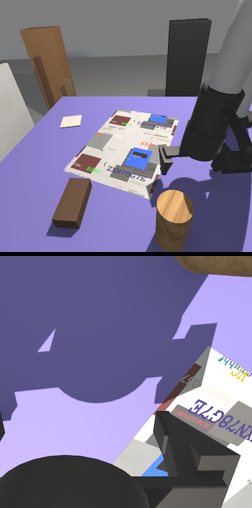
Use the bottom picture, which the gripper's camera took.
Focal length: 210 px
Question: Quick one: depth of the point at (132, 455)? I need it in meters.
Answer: 0.192 m.

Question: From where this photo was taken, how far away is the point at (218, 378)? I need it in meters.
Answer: 0.172 m.

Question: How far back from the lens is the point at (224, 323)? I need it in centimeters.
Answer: 15.0 cm.

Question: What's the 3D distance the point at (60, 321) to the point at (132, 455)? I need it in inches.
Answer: 5.2 in.

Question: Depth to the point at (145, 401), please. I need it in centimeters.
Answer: 16.6 cm.

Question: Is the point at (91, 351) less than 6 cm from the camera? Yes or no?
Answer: No.

